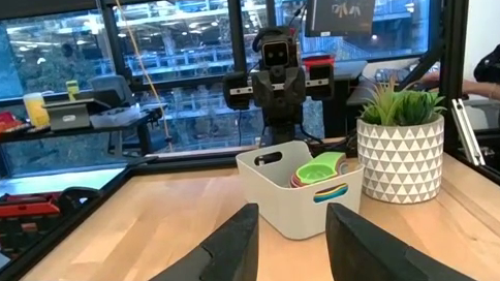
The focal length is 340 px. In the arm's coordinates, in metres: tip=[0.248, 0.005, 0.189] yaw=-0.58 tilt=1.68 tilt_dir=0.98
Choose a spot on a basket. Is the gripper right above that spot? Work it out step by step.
Basket: pixel (292, 211)
Spot straight below the gripper: below the picture
Offset right in the picture ≈ 0.022 m
Offset up in the picture ≈ 0.313 m
Picture right, in the arm's axes = (cos(yaw), sin(yaw)) = (cos(-0.58), sin(-0.58)) = (0.836, -0.548)
Picture up, in the arm's axes = (-sin(yaw), cos(yaw)) = (0.548, 0.836)
Move = offset right · picture right + offset up · picture up = 0.022 · (0.836, -0.548) + 0.313 · (0.548, 0.836) = (0.190, 0.250) m
Target = tip + move = (0.248, 0.005) + (0.190, 0.250) = (0.438, 0.255) m
Length of the move = √(0.190² + 0.250²) = 0.314 m
Lined up (within 0.02 m)? 0.314 ≥ 0.02, so no
